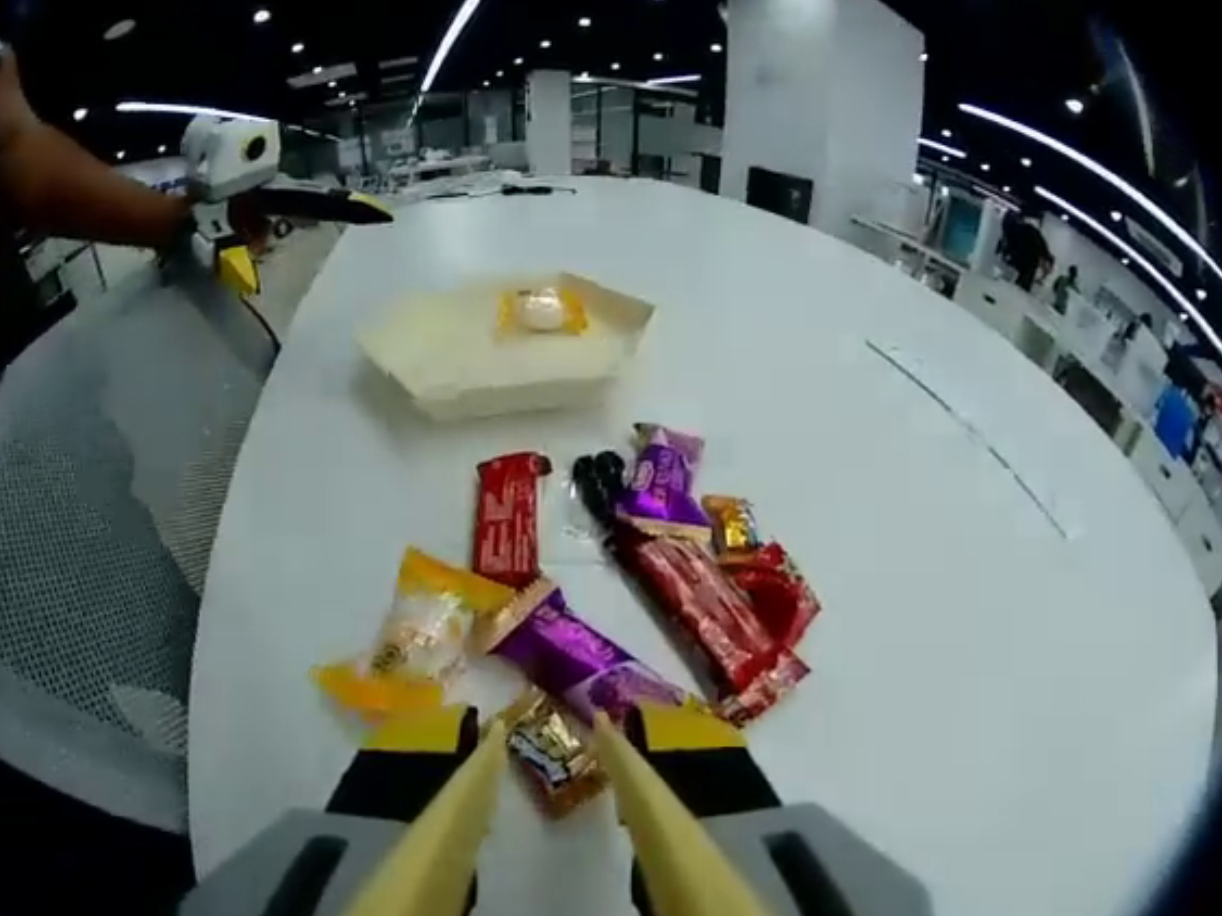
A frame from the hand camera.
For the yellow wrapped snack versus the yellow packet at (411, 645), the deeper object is the yellow wrapped snack.
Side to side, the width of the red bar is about 0.029 metres.
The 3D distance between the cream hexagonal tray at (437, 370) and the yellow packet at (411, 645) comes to 0.221 metres.
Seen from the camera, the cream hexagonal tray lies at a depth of 0.310 metres.
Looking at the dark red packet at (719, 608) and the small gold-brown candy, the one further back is the dark red packet.
